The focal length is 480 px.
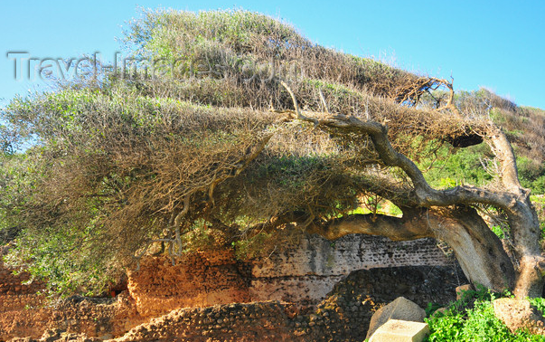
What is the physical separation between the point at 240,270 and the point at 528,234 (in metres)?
6.65

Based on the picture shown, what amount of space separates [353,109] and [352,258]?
3889mm

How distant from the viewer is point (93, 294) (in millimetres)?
11708

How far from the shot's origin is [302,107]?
1272 centimetres

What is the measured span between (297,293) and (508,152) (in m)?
6.04

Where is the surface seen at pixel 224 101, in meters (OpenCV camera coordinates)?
(-1.23, -1.77, 12.39)

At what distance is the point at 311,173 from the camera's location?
9.28 meters

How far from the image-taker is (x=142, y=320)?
11.5 metres

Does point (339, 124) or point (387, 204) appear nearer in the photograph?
point (339, 124)

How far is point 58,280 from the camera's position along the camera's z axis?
10047 mm

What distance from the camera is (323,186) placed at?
9.82 metres

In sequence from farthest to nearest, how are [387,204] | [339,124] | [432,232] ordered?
1. [387,204]
2. [432,232]
3. [339,124]

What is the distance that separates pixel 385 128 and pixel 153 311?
22.6 ft

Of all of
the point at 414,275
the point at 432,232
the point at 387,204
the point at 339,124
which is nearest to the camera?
the point at 339,124

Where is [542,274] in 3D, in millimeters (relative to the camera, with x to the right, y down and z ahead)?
(4980, 1907, 8896)

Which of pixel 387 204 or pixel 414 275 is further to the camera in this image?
pixel 387 204

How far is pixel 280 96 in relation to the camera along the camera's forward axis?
1326 cm

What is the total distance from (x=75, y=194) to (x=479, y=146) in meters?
19.5

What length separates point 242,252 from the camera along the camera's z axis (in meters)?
11.8

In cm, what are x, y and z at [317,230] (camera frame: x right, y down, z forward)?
(105, 138, 1123)

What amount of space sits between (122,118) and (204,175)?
1.97m

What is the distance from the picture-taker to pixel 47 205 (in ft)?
29.5

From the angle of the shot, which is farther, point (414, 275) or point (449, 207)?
point (414, 275)
